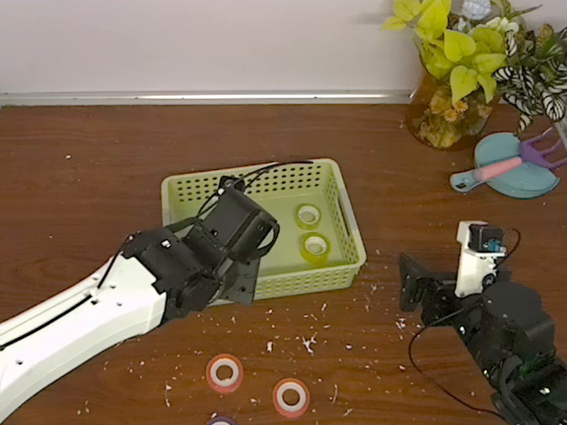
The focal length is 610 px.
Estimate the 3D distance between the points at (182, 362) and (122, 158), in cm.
41.3
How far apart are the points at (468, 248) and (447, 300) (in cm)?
7.1
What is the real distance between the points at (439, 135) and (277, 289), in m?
0.45
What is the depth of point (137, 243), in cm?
58.2
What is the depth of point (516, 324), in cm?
62.0
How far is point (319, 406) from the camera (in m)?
0.85
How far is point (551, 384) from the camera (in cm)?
63.3
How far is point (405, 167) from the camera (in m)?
1.13
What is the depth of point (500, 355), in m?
0.66
